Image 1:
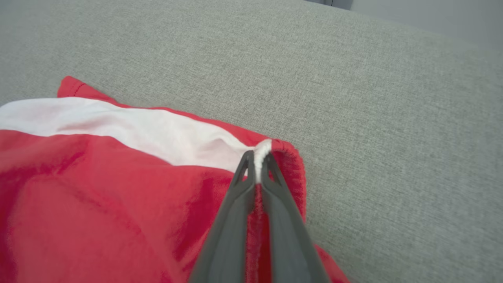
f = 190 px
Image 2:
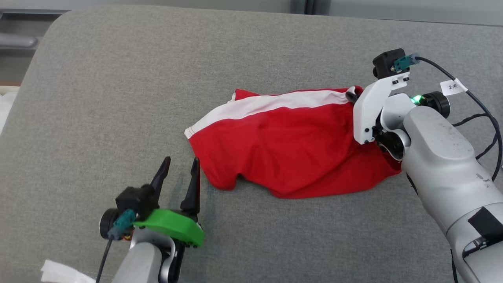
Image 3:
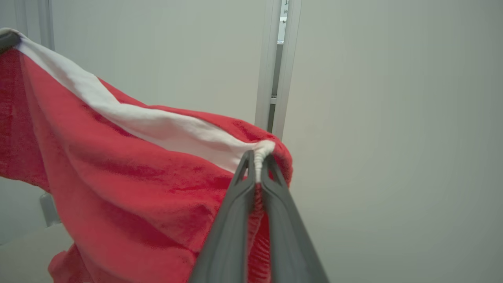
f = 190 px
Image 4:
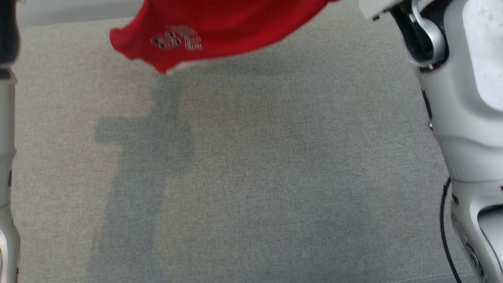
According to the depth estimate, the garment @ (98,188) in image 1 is 5.0 inches from the camera.
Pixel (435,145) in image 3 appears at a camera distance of 16.1 inches.
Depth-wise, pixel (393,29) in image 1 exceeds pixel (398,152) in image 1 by 1.9 inches.
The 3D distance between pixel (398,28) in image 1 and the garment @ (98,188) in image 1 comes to 11.0 inches.
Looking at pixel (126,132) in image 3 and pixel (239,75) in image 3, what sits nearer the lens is pixel (126,132) in image 3.
